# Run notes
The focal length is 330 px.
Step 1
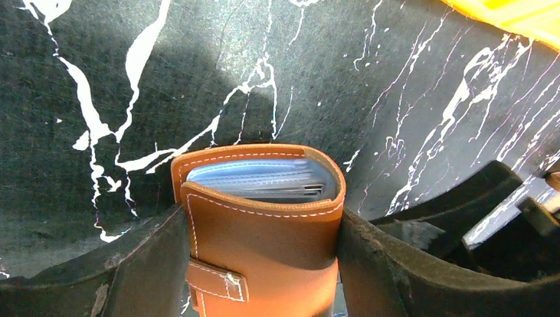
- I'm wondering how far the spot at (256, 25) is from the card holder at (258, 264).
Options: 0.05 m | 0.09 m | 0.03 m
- 0.09 m
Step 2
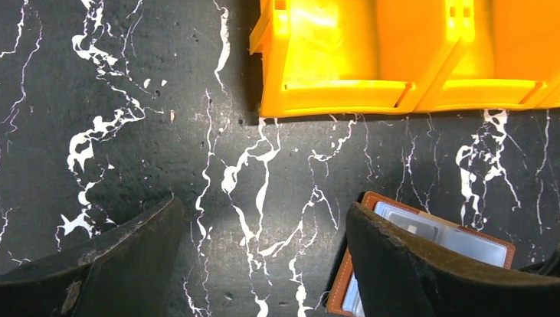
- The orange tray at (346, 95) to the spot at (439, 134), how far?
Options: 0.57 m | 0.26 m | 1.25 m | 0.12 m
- 0.12 m
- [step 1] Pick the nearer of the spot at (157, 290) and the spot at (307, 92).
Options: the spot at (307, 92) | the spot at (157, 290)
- the spot at (157, 290)
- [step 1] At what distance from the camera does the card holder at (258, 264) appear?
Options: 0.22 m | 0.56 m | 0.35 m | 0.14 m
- 0.14 m
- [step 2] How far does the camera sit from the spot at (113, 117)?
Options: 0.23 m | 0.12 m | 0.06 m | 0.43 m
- 0.23 m
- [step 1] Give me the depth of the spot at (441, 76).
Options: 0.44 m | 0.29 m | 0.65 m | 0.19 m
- 0.19 m
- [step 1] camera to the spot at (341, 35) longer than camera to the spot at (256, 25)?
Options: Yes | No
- Yes
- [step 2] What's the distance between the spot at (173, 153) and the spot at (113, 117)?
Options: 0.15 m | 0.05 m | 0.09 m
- 0.05 m
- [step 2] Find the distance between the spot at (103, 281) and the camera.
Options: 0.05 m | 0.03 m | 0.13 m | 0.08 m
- 0.08 m
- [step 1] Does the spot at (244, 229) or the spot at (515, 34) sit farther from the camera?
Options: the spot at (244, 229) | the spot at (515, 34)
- the spot at (515, 34)
